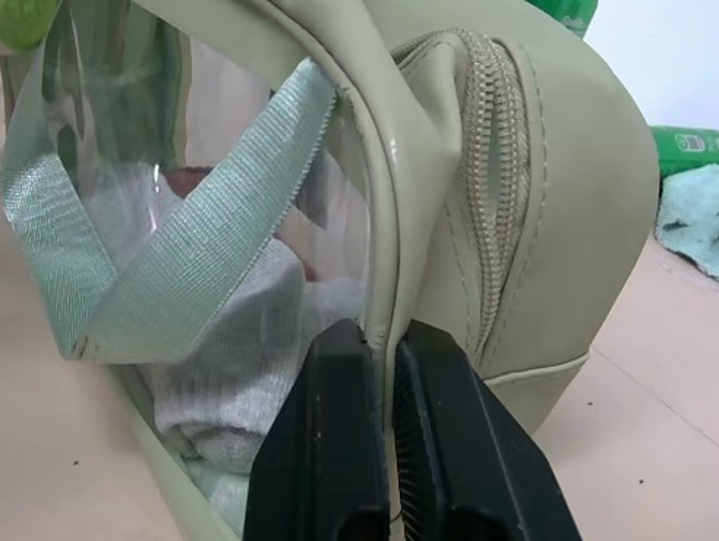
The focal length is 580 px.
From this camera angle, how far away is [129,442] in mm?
192

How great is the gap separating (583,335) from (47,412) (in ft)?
0.56

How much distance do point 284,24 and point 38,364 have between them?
16.7 centimetres

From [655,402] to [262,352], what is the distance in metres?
0.23

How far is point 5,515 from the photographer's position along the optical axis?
0.529 ft

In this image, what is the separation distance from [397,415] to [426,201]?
0.03m

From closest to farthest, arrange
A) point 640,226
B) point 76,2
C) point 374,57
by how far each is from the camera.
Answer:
point 374,57 → point 640,226 → point 76,2

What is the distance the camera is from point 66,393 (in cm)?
20.0

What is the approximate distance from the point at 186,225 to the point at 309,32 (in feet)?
0.14

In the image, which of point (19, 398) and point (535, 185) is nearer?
point (535, 185)

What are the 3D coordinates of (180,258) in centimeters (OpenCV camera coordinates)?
(-3.4, -0.2, 11.0)

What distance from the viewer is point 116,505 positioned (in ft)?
0.57

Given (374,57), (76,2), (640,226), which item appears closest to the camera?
(374,57)

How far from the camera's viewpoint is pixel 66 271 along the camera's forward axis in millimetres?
152

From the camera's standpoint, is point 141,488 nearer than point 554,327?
No

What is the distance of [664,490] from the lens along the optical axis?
24.2cm

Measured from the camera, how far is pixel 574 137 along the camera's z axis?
0.11 m

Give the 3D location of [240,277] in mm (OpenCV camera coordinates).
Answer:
(-24, 2, 114)

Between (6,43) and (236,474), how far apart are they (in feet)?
0.46

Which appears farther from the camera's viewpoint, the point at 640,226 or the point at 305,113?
the point at 640,226

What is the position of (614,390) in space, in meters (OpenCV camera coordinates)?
(0.122, 0.058, 0.286)

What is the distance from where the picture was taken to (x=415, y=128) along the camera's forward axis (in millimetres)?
94

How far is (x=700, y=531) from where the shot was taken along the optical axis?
229mm
